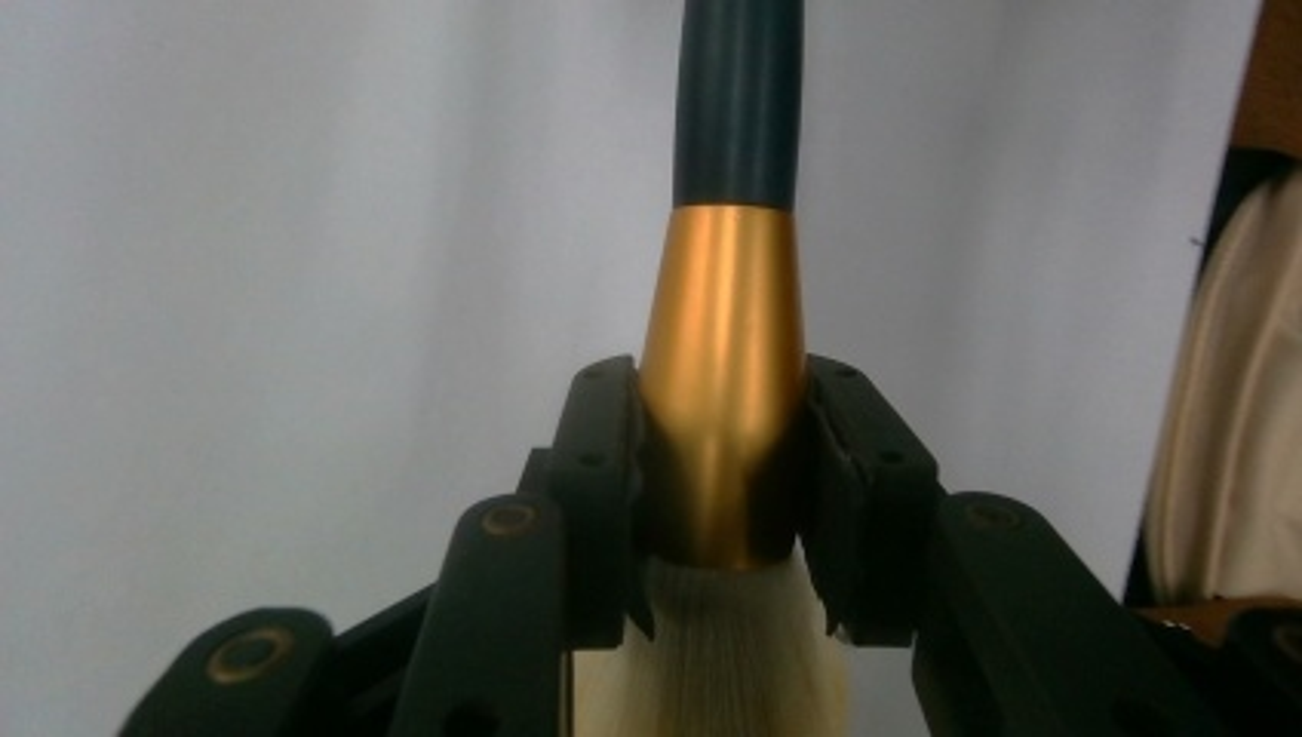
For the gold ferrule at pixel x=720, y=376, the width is 2 cm.
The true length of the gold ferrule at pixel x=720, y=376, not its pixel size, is 4 cm.
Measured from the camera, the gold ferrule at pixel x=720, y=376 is 7 cm away.
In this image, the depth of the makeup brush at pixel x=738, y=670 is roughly 7 cm.
